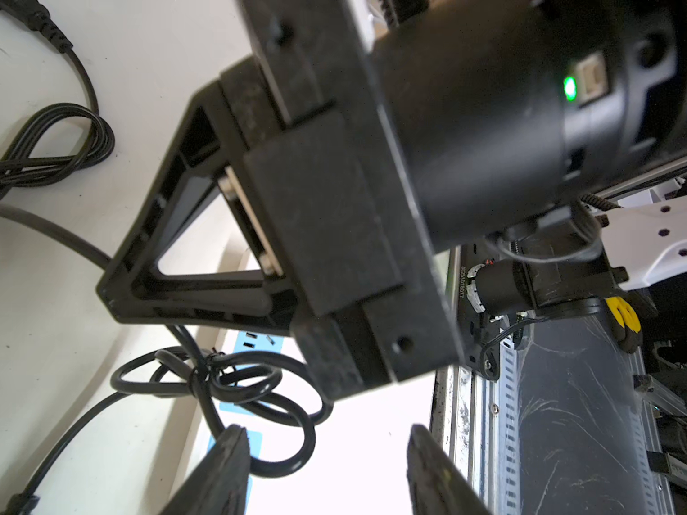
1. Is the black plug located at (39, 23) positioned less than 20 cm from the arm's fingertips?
no
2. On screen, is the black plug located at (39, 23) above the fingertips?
yes
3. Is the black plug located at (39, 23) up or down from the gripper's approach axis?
up
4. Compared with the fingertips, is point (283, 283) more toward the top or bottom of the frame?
top
